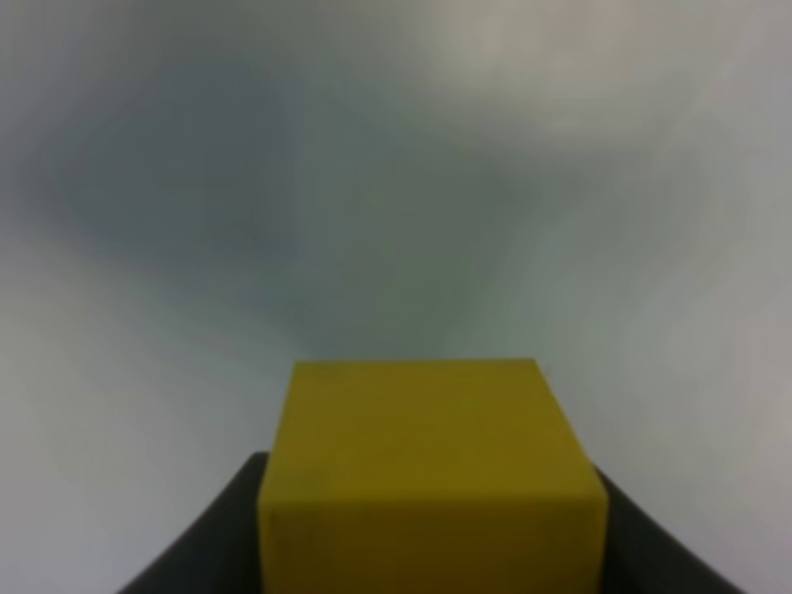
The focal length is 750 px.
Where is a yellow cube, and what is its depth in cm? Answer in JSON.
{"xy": [433, 477], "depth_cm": 9.8}
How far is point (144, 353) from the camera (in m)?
0.172
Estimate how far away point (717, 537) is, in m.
0.197
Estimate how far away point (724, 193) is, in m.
0.161
